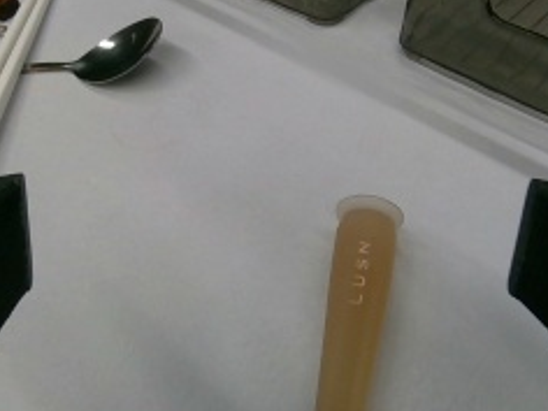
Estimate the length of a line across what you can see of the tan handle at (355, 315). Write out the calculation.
True size ≈ 1.5 cm
Opposite edges: (329, 312), (384, 320)
Size in the image = sqrt((384 - 329)^2 + (320 - 312)^2) = 56 px
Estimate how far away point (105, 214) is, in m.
0.184
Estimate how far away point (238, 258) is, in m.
0.165
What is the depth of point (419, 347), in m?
0.140
